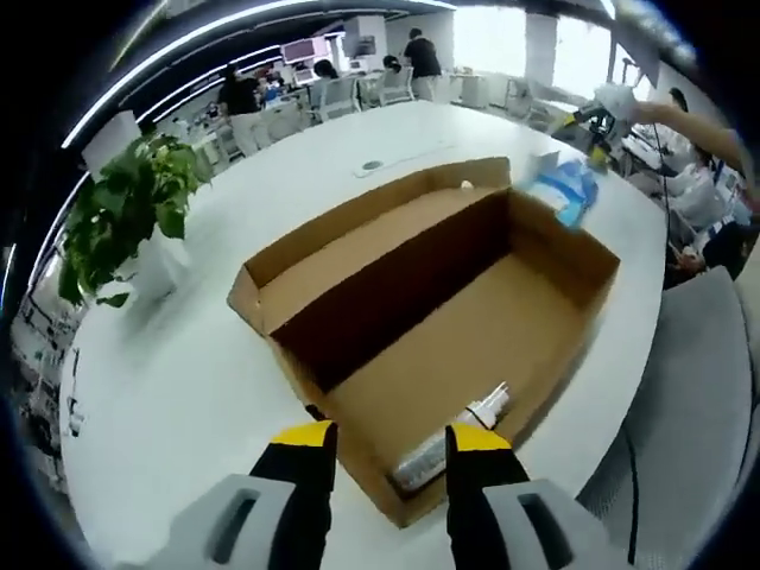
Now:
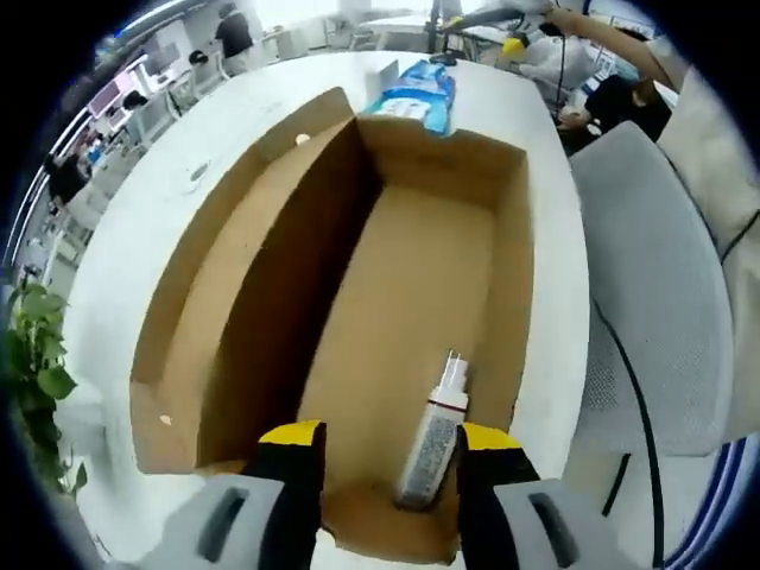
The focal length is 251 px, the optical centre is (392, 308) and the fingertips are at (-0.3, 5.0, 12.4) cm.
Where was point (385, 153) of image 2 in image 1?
[520, 226]
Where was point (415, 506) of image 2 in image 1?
[402, 486]
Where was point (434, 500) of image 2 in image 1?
[420, 488]
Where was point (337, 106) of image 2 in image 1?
[500, 172]
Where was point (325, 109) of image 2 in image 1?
[490, 171]
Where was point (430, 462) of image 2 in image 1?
[436, 455]
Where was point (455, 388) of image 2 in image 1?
[491, 411]
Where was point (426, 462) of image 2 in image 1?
[434, 454]
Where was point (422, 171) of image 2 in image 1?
[541, 252]
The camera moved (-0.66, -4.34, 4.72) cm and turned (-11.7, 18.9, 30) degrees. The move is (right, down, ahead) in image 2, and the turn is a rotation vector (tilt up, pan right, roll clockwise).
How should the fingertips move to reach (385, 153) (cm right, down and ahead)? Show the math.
Match in image 1: (520, 226)
Lens distortion: too large to triangulate
Depth by eye: about 20.2 cm
Right of the camera: about -0.6 cm
Down from the camera: about -14.5 cm
From the fingertips = (right, down, depth) - fingertips = (-0.6, -14.5, 20.2) - (-0.3, 5.0, 12.4) = (-0.3, -19.5, 7.8) cm
Would the fingertips close on that exact spot? no
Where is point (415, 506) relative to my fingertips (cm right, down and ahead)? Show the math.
Match in image 1: (402, 486)
Lens distortion: too large to triangulate
Depth by eye: about 13.2 cm
Right of the camera: about 1.6 cm
Down from the camera: about 13.5 cm
From the fingertips = (right, down, depth) - fingertips = (1.6, 13.5, 13.2) - (-0.3, 5.0, 12.4) = (1.9, 8.5, 0.8) cm
Would the fingertips close on that exact spot? no
